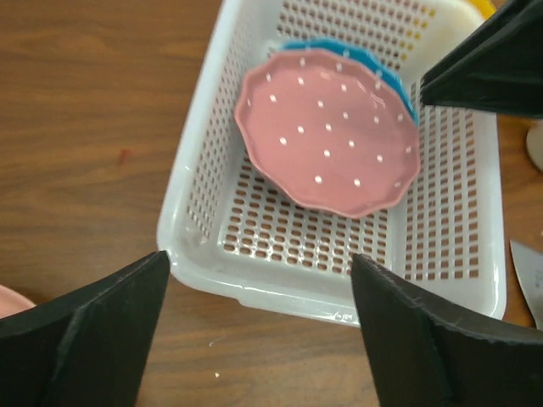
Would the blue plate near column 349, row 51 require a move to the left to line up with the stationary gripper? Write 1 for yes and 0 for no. 1
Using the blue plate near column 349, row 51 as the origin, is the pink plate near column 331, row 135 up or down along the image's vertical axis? down
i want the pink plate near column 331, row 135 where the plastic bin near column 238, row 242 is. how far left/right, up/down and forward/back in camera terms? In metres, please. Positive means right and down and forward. [-0.093, 0.108, -0.023]
